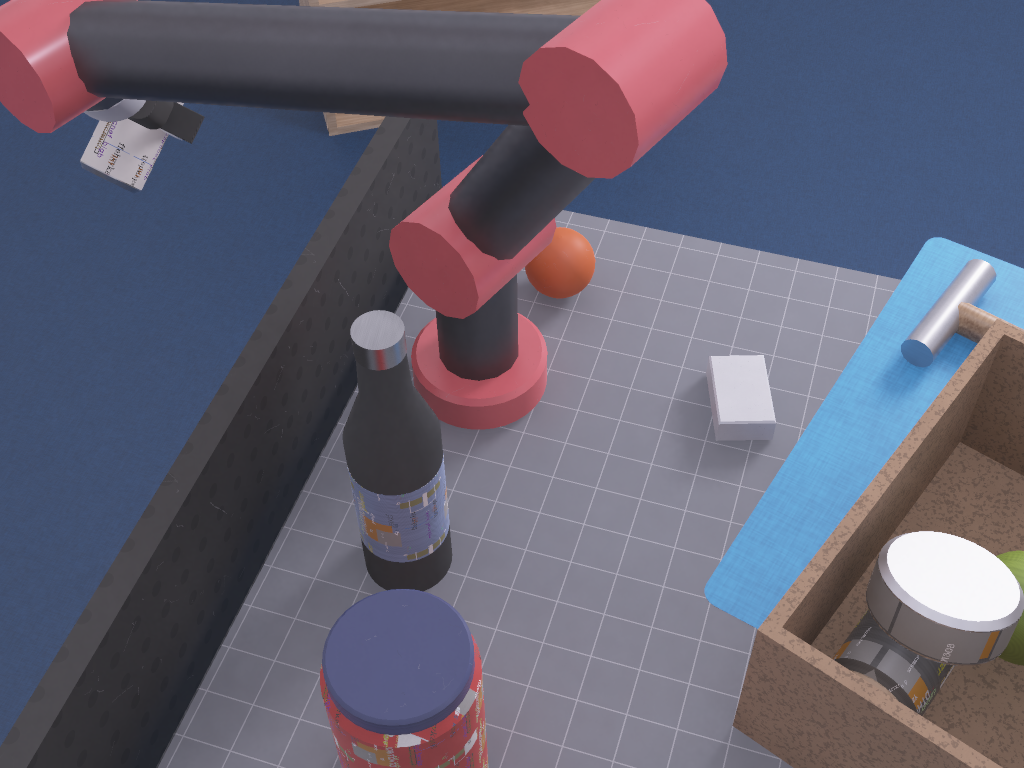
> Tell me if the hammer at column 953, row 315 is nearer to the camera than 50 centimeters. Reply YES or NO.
NO
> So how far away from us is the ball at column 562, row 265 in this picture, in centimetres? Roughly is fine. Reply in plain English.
I'd say 101 centimeters.
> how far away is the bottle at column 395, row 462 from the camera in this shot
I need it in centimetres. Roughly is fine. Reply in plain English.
Maybe 76 centimeters.
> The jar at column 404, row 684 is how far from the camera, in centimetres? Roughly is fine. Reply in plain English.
It's about 66 centimeters away.
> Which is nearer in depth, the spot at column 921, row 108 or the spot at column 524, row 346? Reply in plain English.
The spot at column 524, row 346 is closer.
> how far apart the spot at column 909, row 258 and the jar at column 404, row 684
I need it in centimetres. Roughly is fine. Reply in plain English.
Somewhere around 184 centimeters.
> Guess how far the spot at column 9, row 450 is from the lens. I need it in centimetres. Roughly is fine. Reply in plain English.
Somewhere near 205 centimeters.
